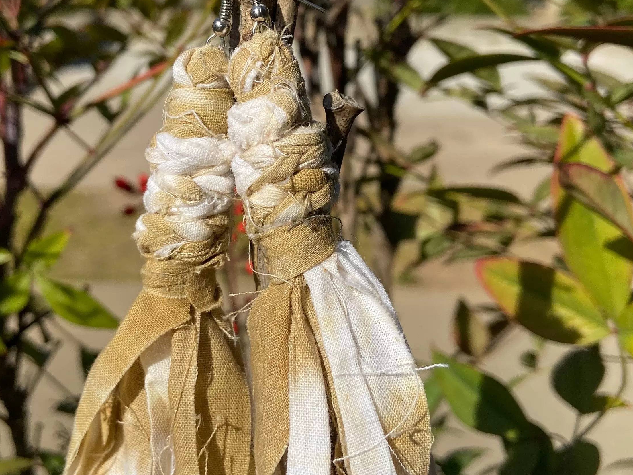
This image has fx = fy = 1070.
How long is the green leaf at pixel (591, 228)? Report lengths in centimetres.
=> 5.5
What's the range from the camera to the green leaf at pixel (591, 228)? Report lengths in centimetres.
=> 28.6
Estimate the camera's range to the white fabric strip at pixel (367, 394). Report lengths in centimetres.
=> 20.6
